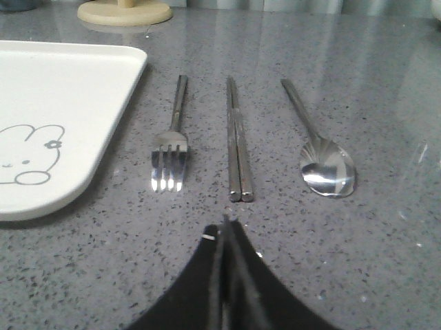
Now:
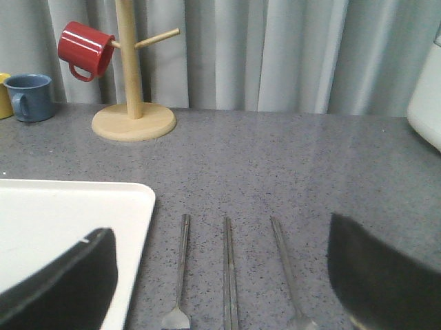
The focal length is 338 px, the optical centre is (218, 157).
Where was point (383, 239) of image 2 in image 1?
[412, 96]
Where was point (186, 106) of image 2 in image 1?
[183, 6]
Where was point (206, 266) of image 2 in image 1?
[206, 112]
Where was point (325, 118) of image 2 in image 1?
[339, 16]
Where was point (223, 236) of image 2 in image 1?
[226, 91]
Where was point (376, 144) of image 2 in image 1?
[397, 34]
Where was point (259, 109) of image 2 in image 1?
[265, 9]
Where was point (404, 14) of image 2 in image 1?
out of view
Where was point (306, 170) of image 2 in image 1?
[321, 49]
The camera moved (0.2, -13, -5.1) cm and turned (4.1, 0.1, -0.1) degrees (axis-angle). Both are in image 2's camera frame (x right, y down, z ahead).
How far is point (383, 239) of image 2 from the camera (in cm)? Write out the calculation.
Match in image 1: (412, 96)
Lens distortion: small
Corrected for the turn = (412, 96) rotated by (-4.1, -0.1, 0.1) degrees = (409, 121)
Shift in y = 121 − 239 = -118 px
Pixels from centre = 121 − 157 = -36 px
Depth = (focal length × move down − pixels from centre × move ahead) ÷ shift = (338 × (-13) − (-36) × (-5.1)) ÷ (-118) = (-4394 − 183.6) ÷ (-118) = -4577.6 ÷ (-118) = 38.8 cm
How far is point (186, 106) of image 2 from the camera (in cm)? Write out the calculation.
Match in image 1: (183, 6)
Lens distortion: small
Corrected for the turn = (183, 6) rotated by (-4.1, -0.1, 0.1) degrees = (184, 34)
Shift in y = 34 − 106 = -72 px
Pixels from centre = 34 − 157 = -123 px
Depth = (focal length × move down − pixels from centre × move ahead) ÷ shift = (338 × (-13) − (-123) × (-5.1)) ÷ (-72) = (-4394 − 627.3) ÷ (-72) = -5021.3 ÷ (-72) = 69.7 cm
